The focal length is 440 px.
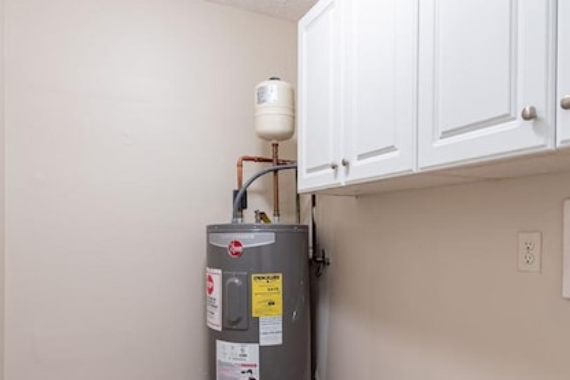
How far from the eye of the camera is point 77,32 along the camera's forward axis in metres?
2.23

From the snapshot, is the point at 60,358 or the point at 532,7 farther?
the point at 60,358

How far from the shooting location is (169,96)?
2386mm

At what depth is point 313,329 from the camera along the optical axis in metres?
2.40

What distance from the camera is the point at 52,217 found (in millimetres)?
2129

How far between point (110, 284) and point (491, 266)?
5.70 ft

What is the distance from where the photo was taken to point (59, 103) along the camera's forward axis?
2181mm

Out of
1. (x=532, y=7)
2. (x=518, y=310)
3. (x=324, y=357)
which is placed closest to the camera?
(x=532, y=7)

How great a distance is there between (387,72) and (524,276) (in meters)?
0.74

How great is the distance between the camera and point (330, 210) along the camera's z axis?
230 cm

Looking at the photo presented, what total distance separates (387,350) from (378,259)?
0.38 meters

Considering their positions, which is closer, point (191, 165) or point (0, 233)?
point (0, 233)

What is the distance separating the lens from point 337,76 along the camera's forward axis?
1.64 metres

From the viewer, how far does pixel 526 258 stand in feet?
4.14

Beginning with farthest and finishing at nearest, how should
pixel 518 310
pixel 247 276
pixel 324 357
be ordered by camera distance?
pixel 324 357 → pixel 247 276 → pixel 518 310

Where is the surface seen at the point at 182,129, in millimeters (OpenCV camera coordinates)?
(-533, -313, 2404)

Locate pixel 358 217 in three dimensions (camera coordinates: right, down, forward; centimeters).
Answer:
(35, 13, 208)

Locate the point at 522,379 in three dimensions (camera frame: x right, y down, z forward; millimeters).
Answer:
(703, 559, 1246)

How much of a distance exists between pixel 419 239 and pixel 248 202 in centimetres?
109

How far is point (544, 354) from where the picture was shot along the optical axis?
3.90ft

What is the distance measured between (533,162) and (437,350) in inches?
32.6

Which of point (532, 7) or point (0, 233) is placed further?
point (0, 233)

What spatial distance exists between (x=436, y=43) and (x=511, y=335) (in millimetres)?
882
